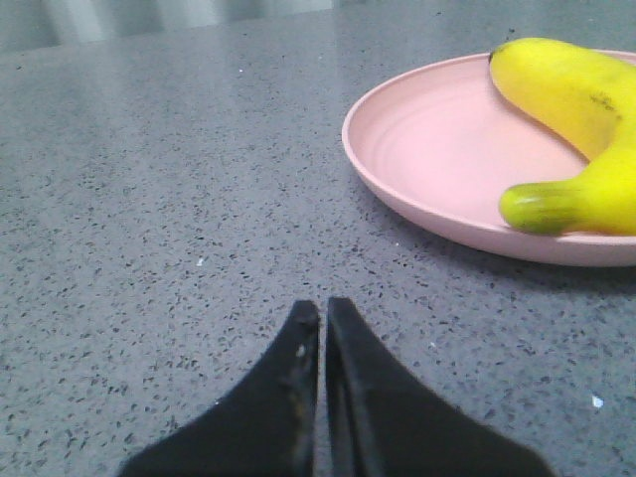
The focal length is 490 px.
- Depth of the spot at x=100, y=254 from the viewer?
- 23.3 cm
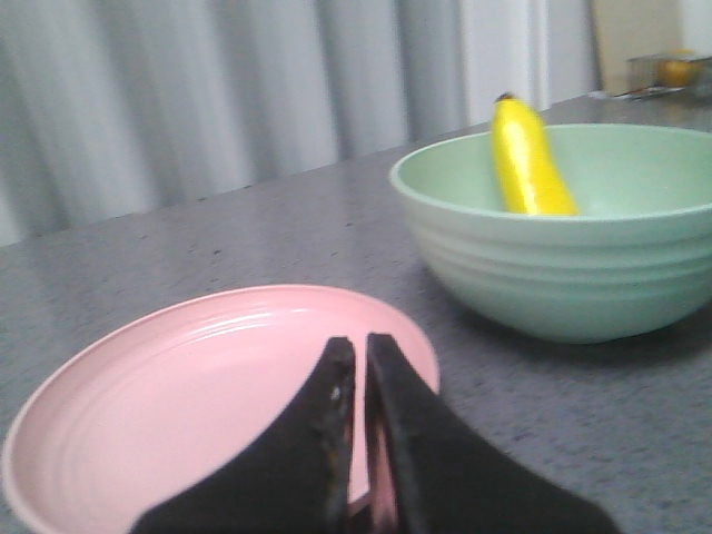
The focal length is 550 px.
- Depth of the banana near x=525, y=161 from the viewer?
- 37.1 cm
